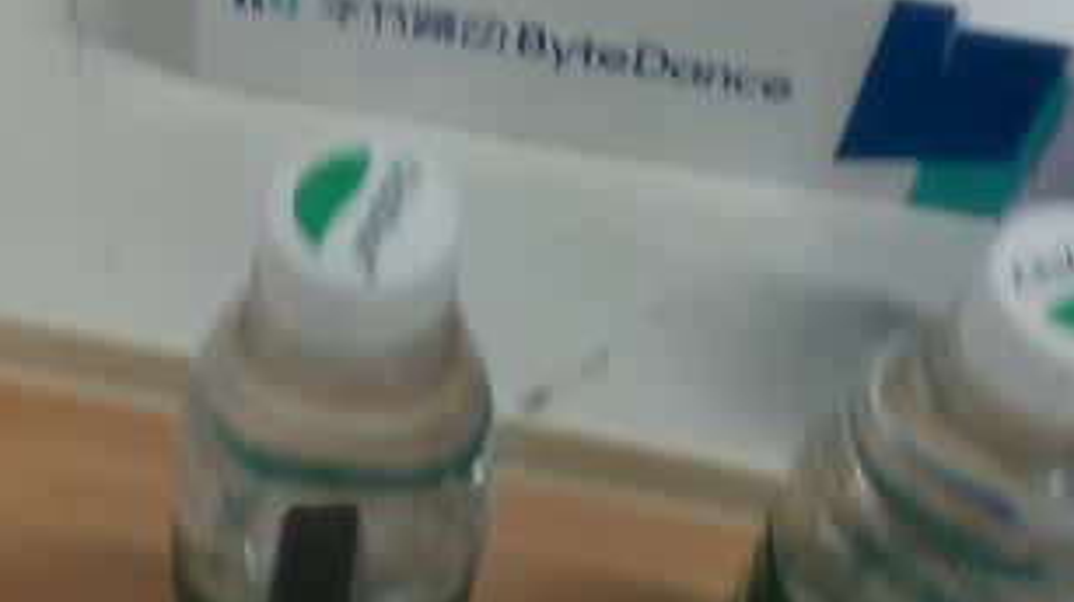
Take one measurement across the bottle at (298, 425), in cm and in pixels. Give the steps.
Physical span ≈ 5.2 cm
Opposite edges: (186, 398), (489, 473)
Span in pixels = √((489 - 186)² + (473 - 398)²) = 312 px
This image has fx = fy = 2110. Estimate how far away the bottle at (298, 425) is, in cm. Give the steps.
Distance = focal length · physical span / span in pixels = 2110 · 5.2 / 312 = 35.2 cm
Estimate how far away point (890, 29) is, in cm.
52.5
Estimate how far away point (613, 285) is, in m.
0.542
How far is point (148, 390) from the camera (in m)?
0.503
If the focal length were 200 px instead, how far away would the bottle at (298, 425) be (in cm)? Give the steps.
Distance = focal length · physical span / span in pixels = 200 · 5.2 / 312 = 3.3 cm
